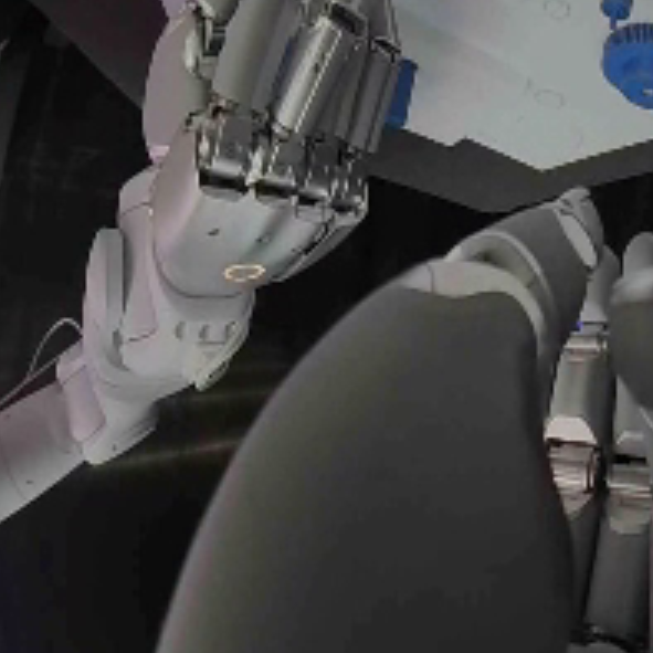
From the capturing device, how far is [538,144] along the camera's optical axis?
1.195 feet

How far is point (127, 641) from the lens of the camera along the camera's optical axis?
1.39 meters

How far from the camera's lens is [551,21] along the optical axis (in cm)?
21.0

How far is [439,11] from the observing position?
0.24 meters

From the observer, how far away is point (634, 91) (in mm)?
198

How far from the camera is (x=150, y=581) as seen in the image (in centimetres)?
141.5

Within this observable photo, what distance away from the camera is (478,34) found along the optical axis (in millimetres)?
250

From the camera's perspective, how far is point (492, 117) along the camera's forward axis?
1.117 feet

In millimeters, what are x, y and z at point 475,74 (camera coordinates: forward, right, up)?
(280, 93, 142)

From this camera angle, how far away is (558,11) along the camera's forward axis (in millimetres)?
200

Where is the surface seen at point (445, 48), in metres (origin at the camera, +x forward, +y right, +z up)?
(0.267, 0.068, 0.148)
